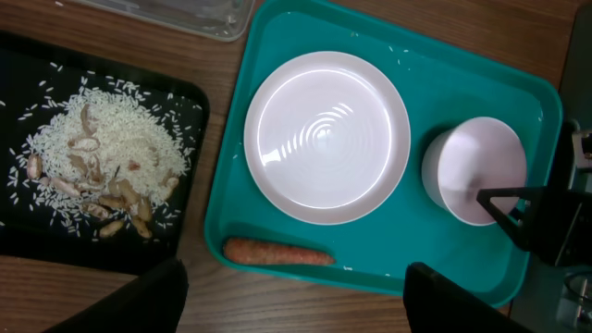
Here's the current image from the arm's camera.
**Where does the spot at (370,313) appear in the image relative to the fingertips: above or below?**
Below

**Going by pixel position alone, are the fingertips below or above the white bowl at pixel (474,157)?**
Below

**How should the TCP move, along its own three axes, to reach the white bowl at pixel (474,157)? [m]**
right: 0.222; down: 0.081; forward: 0.272

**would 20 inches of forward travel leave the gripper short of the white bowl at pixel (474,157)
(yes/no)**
No

